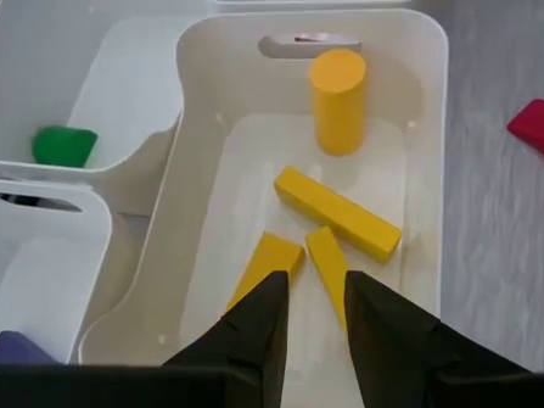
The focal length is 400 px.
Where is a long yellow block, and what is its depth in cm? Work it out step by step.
Pixel: (355, 224)
Edge pixels: (279, 176), (395, 249)
Apparent size = sqrt((395 - 279)**2 + (249 - 176)**2) = 137 px
Real size ~ 7.7 cm
Depth = focal length * real size / apparent size = 400 * 7.7 / 137 = 22.5 cm
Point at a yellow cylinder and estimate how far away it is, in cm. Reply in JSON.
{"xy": [336, 72], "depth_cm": 20.5}
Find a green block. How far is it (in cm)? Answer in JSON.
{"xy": [63, 144], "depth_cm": 28.4}
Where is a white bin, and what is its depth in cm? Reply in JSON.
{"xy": [245, 135], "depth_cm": 27.4}
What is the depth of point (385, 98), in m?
0.239
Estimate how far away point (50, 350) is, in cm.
24.7
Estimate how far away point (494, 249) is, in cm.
22.2
